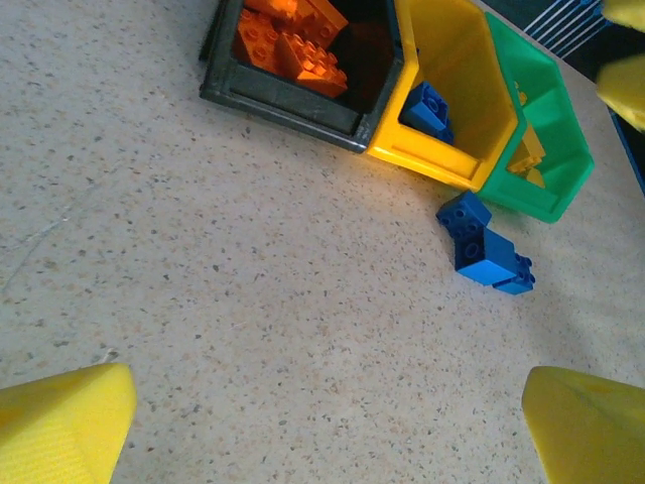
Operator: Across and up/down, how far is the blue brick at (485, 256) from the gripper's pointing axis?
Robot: right: 12.4 cm, down: 7.9 cm
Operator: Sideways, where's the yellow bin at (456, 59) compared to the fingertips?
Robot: right: 12.4 cm
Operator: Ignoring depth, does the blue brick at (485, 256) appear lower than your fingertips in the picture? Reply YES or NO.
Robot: NO
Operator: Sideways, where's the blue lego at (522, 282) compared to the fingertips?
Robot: right: 17.1 cm
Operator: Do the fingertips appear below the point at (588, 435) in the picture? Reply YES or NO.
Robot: NO
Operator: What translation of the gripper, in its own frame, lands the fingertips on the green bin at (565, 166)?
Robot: right: 23.8 cm, down: 3.8 cm, forward: 32.0 cm
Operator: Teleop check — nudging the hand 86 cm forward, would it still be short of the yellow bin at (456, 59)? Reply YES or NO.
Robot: NO
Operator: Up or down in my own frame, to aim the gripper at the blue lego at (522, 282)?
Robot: down
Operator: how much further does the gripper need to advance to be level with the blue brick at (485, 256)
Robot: around 20.6 cm
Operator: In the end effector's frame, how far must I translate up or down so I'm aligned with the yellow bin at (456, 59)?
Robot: up: 5.8 cm
